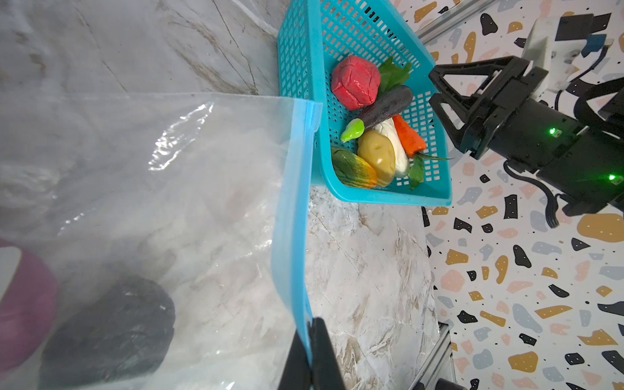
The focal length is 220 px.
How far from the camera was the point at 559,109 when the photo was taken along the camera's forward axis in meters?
0.470

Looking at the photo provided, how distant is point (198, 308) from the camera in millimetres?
200

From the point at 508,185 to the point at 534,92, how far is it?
374mm

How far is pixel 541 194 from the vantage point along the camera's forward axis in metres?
0.494

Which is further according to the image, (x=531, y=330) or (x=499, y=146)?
(x=531, y=330)

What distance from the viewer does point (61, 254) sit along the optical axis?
148 millimetres

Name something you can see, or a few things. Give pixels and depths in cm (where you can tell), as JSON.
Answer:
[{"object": "zip-top bag", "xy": [200, 160]}, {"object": "purple onion", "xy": [17, 300]}, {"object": "marble table", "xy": [356, 254], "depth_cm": 37.4}, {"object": "zipper", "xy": [294, 202]}]

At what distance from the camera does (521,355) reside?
526 mm

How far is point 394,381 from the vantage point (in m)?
0.405

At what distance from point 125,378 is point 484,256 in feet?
2.306

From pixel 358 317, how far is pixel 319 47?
13.80 inches

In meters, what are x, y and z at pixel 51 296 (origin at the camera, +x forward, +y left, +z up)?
(0.142, 0.172, -0.063)

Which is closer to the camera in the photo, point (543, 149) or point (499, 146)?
point (543, 149)

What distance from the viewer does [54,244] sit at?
147 mm

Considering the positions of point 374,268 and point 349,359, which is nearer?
point 349,359

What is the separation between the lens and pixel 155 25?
0.211 meters

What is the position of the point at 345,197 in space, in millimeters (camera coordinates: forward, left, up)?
(198, -29, -3)

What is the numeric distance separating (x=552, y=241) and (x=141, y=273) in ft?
2.385
